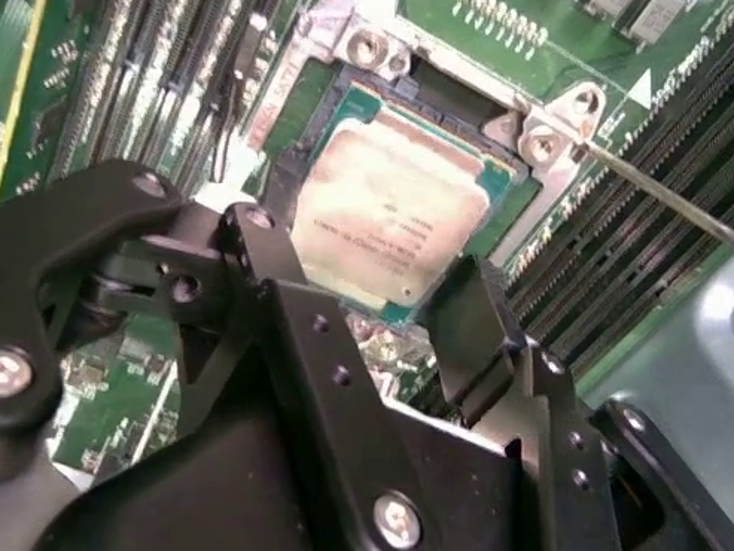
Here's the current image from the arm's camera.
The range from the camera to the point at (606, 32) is 12.9 centimetres.
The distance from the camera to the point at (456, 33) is 12.8 centimetres.
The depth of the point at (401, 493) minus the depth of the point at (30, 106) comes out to -3.8 centimetres.
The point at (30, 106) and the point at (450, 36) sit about 8.7 centimetres from each other.
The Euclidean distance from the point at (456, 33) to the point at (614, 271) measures 7.8 centimetres.
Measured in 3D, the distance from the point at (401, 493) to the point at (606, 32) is 11.0 centimetres.
